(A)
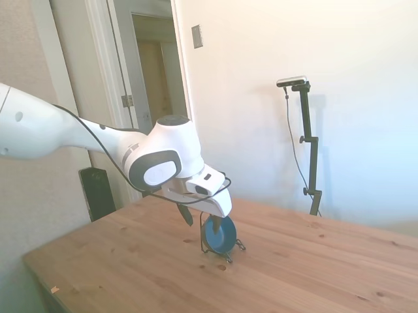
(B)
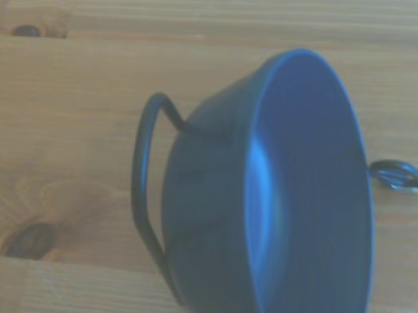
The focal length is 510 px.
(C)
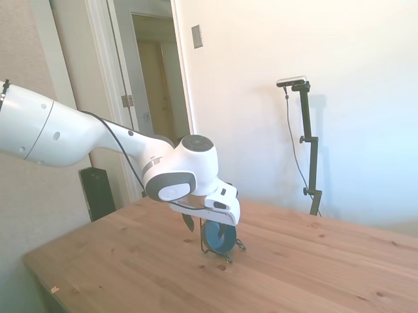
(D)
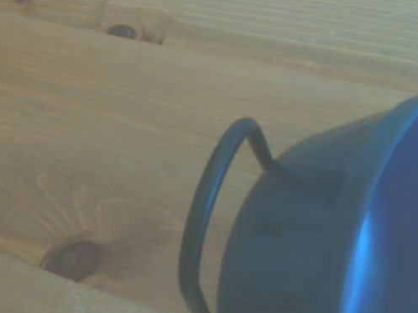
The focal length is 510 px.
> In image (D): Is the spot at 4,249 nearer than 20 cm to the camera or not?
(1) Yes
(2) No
(2)
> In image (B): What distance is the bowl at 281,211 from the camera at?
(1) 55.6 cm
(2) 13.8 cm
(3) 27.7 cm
(3)
